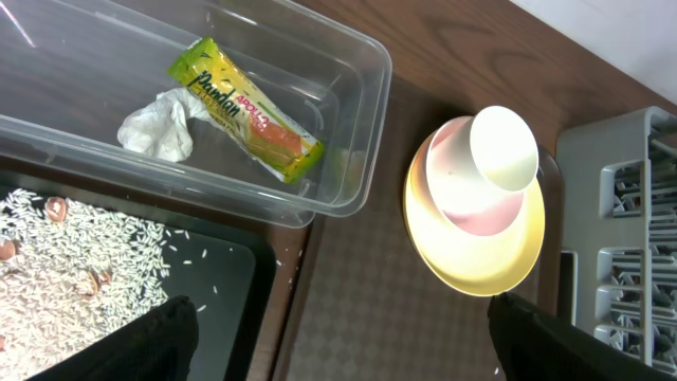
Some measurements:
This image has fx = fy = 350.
**When the white tissue is pulled away from the green-and-yellow wrapper, which side of the white tissue goes last, right or left?**
right

**After a horizontal mirror of the image, is the white tissue found to the left or right of the green-and-yellow wrapper?**
right

**Which side of the white cup would you tap to send it away from the middle of the picture, right or left?**
left

**Suppose you trimmed away the right half of the picture. Would most of the white cup remain?**
no

